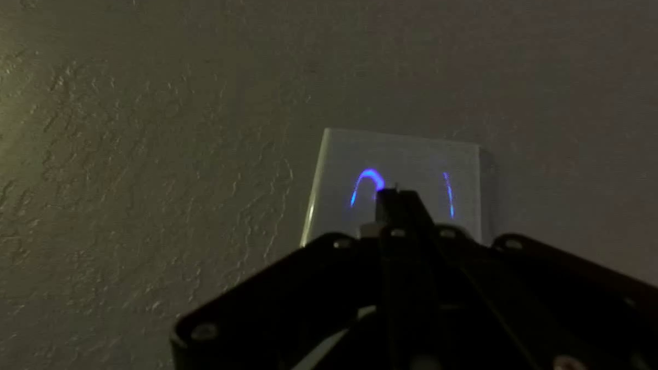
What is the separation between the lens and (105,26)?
266mm

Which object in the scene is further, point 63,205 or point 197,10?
point 197,10

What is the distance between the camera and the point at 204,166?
0.692 feet

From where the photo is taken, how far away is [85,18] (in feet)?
0.886

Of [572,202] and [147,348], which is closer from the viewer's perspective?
[147,348]

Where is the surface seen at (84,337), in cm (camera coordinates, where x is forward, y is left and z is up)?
(17.3, 10.5, -6.6)

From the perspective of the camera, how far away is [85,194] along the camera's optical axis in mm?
206

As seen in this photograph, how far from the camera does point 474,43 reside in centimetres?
24.2

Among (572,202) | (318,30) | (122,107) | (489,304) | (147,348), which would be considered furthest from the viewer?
(318,30)

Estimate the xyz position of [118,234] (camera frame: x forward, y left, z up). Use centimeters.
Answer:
(19.5, 10.2, -2.4)

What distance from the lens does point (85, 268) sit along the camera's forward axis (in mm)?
187

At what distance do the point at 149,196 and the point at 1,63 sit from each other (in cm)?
15.2

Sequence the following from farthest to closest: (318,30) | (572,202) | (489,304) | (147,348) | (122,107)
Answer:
(318,30) > (122,107) > (572,202) > (147,348) > (489,304)

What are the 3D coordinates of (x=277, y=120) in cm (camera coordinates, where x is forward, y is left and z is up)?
(22.3, 2.9, 3.6)

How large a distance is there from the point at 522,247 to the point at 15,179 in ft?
0.796

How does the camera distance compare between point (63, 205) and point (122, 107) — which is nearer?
point (63, 205)

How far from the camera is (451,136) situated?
0.213 m

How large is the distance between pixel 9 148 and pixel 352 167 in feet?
0.625

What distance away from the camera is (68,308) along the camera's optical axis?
179 mm

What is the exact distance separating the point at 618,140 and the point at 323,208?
0.155 m

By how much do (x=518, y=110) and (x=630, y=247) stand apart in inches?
3.32

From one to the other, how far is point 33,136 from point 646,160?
32.5 centimetres

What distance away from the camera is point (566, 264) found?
4.36 inches
